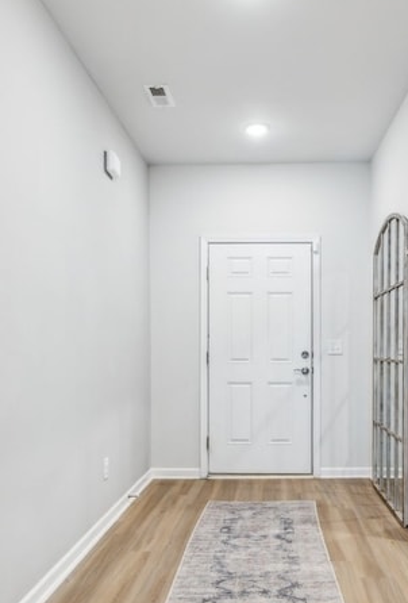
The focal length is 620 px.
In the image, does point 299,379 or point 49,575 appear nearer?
point 49,575

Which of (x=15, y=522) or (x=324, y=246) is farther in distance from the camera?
(x=324, y=246)

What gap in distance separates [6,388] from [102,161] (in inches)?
74.6

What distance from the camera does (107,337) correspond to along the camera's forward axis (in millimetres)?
3942

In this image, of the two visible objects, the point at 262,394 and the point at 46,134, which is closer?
the point at 46,134

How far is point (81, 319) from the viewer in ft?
11.2

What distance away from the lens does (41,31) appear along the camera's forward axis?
2.94 m

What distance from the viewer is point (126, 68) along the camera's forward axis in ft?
11.8

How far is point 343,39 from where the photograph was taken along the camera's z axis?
125 inches

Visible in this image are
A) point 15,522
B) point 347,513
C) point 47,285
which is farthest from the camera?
point 347,513

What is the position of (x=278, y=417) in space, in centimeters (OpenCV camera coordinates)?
(63, 97, 504)

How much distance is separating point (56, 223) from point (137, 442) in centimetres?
216

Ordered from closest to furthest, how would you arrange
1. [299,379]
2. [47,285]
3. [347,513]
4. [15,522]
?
[15,522]
[47,285]
[347,513]
[299,379]

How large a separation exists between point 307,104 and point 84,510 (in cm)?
277

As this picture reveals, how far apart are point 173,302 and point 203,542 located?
92.1 inches

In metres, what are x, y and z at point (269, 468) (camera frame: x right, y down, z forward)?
(0.55, 1.40, 5.03)

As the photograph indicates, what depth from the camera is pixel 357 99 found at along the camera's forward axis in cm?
390

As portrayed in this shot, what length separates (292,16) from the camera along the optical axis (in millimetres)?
2993

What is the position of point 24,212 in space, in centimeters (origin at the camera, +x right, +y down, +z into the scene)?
(-71, -34, 266)

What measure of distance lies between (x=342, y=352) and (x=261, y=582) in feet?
8.46

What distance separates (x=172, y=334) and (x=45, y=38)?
8.83 ft

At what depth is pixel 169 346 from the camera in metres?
5.21

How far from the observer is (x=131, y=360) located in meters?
4.60
